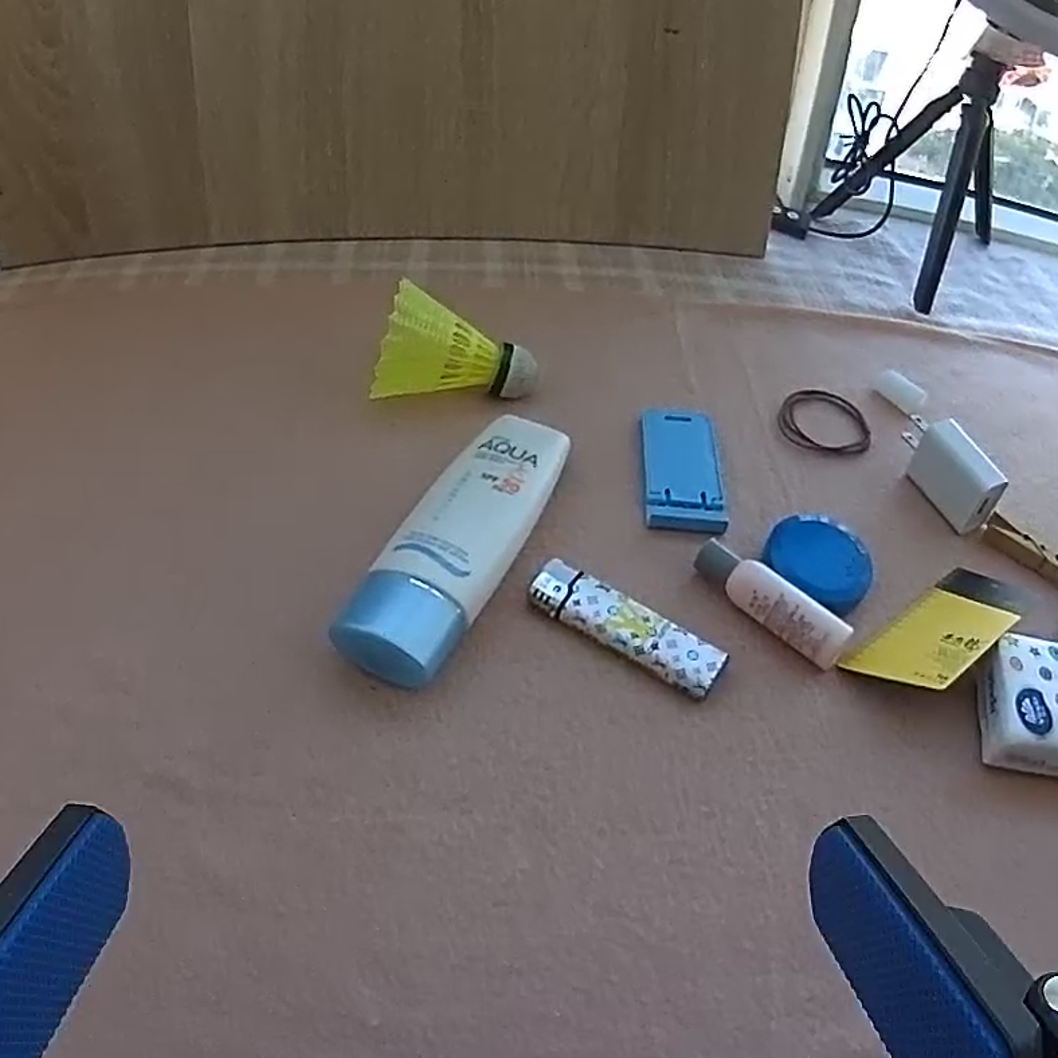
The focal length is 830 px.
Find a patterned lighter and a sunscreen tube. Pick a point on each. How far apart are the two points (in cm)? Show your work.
Patterned lighter: at (583, 603), depth ~ 31.9 cm
Sunscreen tube: at (470, 524), depth ~ 32.1 cm
Offset in the image plane ~ 5.3 cm
Depth offset = 32.1 - 31.9 = 0.2 cm
Total distance = sqrt(offset in the image plane**2 + depth offset**2) = sqrt(5.3**2 + 0.2**2) = 5.3 cm
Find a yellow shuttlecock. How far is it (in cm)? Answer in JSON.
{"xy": [426, 355], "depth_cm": 38.0}
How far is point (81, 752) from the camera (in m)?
0.284
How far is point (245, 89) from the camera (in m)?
0.444
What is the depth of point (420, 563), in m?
0.307
